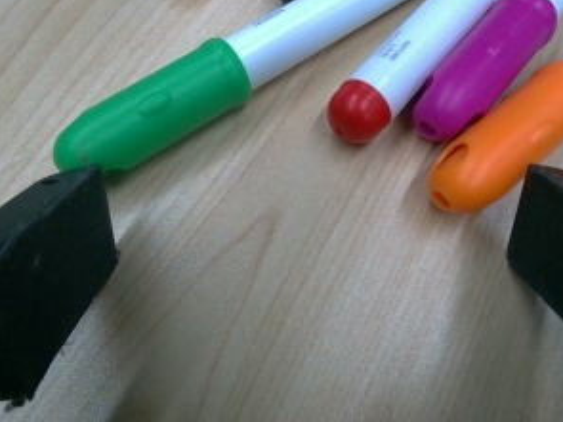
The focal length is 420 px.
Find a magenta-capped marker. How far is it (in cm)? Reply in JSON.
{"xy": [470, 81], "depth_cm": 9.5}
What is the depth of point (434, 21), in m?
0.103
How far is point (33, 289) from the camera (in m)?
0.061
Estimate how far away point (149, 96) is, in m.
0.093
